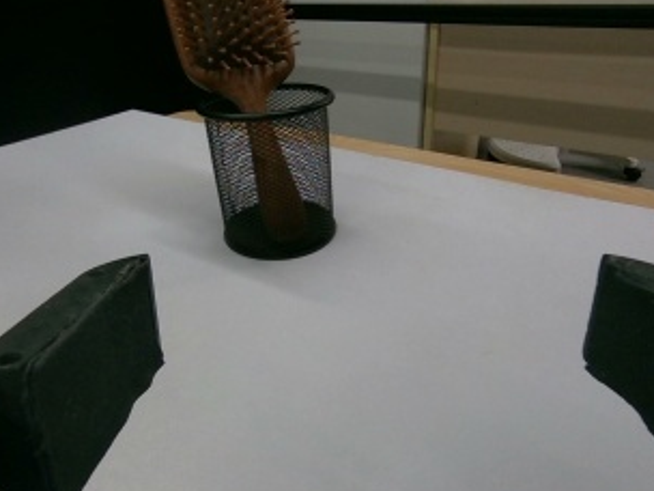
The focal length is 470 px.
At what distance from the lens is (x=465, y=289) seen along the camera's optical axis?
28.2 centimetres

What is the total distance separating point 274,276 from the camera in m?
0.301

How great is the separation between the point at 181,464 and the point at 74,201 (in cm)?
30.6

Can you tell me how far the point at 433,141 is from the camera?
1590 millimetres

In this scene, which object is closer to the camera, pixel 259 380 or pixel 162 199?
pixel 259 380

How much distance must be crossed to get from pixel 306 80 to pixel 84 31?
0.793 metres

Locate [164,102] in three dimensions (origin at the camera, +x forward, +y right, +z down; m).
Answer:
(1.368, -0.476, -0.420)

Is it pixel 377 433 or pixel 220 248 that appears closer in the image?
pixel 377 433

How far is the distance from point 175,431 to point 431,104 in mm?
1484

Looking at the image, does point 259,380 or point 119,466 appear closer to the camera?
point 119,466

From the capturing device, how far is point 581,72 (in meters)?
1.238

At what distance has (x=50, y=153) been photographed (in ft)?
1.726

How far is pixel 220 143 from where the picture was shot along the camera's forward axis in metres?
0.289

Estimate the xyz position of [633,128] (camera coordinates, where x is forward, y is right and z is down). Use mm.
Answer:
(1238, 820, -314)

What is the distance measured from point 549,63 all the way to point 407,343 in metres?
1.295

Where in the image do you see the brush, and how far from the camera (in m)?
[233, 35], 0.301 m

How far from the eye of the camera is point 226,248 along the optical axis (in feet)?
1.093

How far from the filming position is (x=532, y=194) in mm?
394
